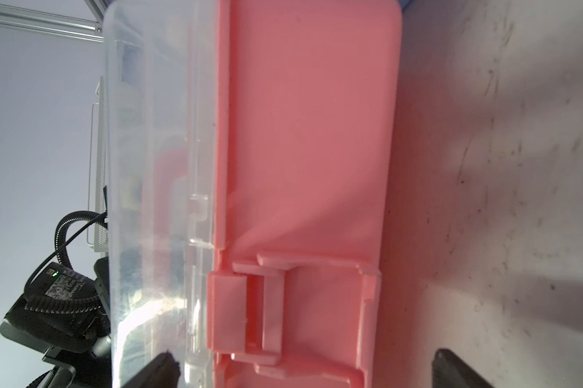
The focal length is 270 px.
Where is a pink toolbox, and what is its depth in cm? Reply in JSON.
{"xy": [251, 85], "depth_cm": 9.1}
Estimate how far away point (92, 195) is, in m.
0.660
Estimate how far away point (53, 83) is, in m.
0.651
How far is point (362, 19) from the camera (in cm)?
9.0
